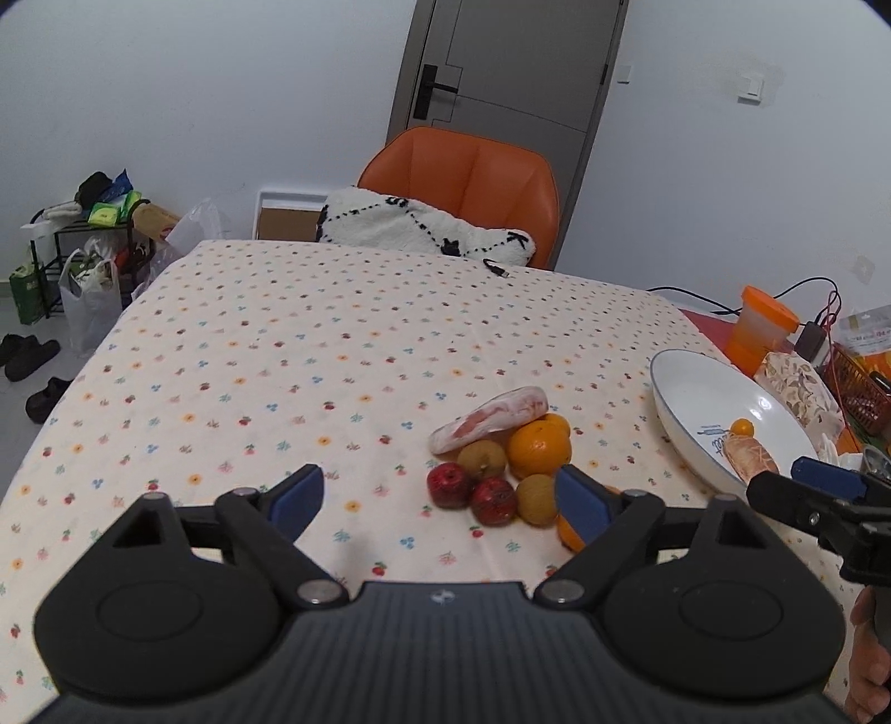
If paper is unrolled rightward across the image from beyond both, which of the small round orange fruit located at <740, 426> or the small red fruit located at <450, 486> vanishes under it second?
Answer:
the small round orange fruit
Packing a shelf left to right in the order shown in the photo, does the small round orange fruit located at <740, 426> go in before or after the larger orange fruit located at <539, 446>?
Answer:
after
